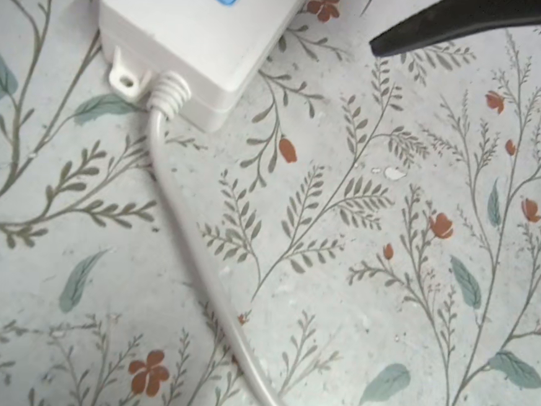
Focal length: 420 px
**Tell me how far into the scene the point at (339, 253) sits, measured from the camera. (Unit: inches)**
6.9

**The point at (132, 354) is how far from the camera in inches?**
5.3

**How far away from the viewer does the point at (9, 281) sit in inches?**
5.1

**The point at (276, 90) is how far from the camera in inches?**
7.4

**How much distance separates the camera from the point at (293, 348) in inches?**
6.1

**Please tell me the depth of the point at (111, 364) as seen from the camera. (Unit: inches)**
5.2

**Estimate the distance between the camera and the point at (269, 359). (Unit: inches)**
6.0

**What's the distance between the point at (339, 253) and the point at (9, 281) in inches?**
4.8

